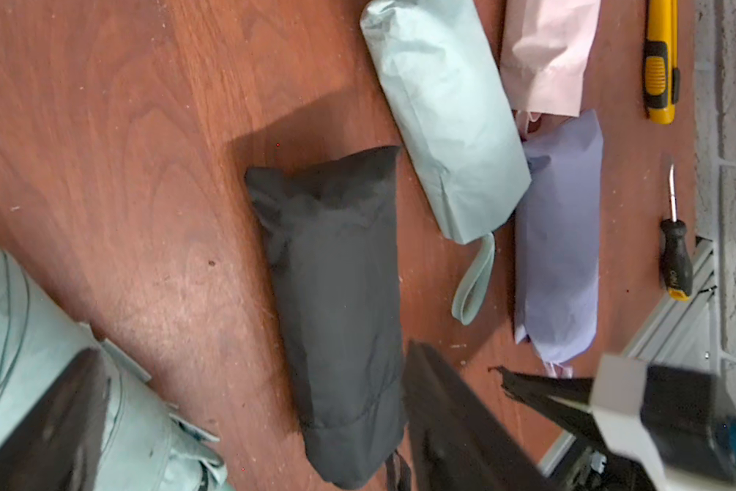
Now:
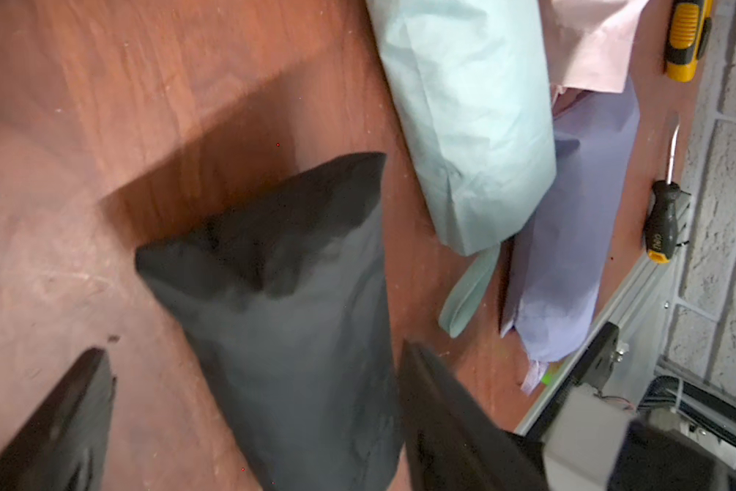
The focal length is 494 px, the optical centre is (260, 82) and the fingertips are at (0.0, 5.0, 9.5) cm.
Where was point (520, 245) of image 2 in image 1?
[518, 254]
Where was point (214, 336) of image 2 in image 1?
[288, 233]
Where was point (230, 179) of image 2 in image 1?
[284, 161]
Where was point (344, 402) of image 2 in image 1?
[369, 318]
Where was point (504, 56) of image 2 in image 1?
[463, 80]
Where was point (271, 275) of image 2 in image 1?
[326, 196]
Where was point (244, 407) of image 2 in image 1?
[299, 299]
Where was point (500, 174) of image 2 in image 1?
[477, 170]
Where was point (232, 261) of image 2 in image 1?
[301, 184]
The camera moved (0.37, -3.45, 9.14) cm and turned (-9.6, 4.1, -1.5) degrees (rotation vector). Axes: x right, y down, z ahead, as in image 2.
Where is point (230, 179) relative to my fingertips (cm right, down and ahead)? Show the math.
Same point in image 1: (284, 161)
Lens distortion: small
With the camera's turn undone = (284, 161) rotated by (9.6, -4.1, 1.5) degrees = (248, 78)
Disparity in y = 78 - 179 = -101 px
Pixels from centre = 78 - 82 = -4 px
Depth = (focal length * move down - pixels from centre * move ahead) / disparity = (494 * (-3.45) - (-4) * 9.14) / (-101) = (-1704.3 - (-36.56)) / (-101) = -1667.74 / (-101) = 16.5 cm
Right of the camera ~ -1.0 cm
Down from the camera ~ 3.0 cm
Offset = (right, down, depth) - fingertips = (-1.0, 3.0, 16.5) - (0.0, 5.0, 9.5) = (-1.0, -2.0, 7.0) cm
Between the fingers? no
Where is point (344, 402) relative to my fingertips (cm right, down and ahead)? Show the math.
Same point in image 1: (369, 318)
Lens distortion: small
With the camera's turn undone = (369, 318) rotated by (9.6, -4.1, 1.5) degrees = (322, 223)
Disparity in y = 223 - 402 = -179 px
Pixels from centre = 223 - 82 = 141 px
Depth = (focal length * move down - pixels from centre * move ahead) / disparity = (494 * (-3.45) - 141 * 9.14) / (-179) = (-1704.3 - 1288.74) / (-179) = -2993.04 / (-179) = 16.7 cm
Right of the camera ~ 2.9 cm
Down from the camera ~ 10.1 cm
Offset = (right, down, depth) - fingertips = (2.9, 10.1, 16.7) - (0.0, 5.0, 9.5) = (2.9, 5.1, 7.2) cm
Between the fingers? no
